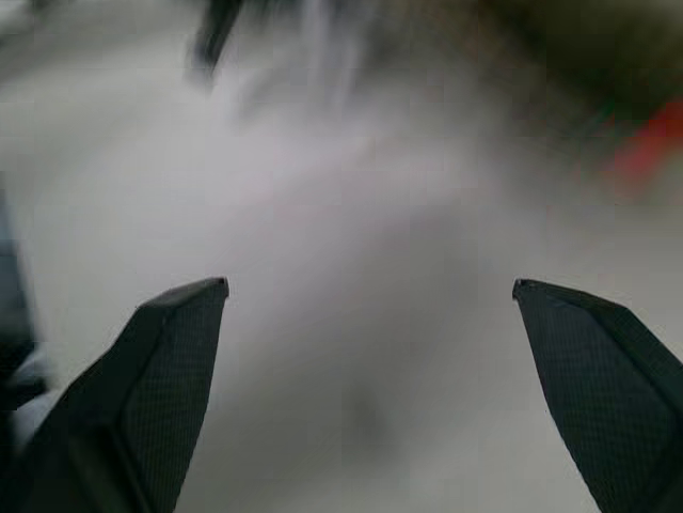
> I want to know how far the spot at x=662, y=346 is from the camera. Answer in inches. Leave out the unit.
2.6
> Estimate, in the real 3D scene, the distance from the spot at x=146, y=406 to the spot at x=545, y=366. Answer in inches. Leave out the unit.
3.0
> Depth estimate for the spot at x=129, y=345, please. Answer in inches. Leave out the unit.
2.6
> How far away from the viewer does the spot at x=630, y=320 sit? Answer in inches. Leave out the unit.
2.8
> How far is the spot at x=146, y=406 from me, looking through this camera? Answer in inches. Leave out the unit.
2.4
